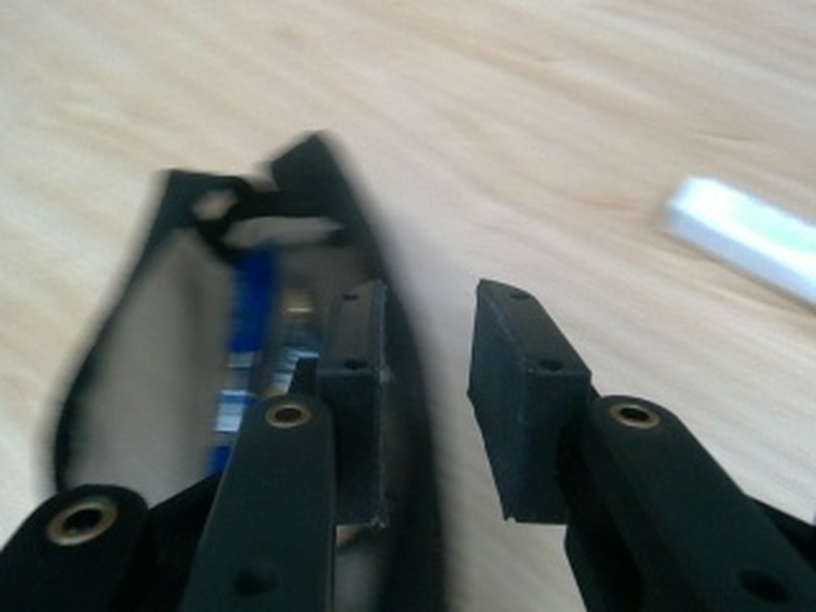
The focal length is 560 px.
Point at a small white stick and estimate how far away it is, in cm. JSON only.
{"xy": [791, 261], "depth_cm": 20.0}
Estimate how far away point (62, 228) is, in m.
0.269
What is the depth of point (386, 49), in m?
0.301
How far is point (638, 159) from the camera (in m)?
0.251
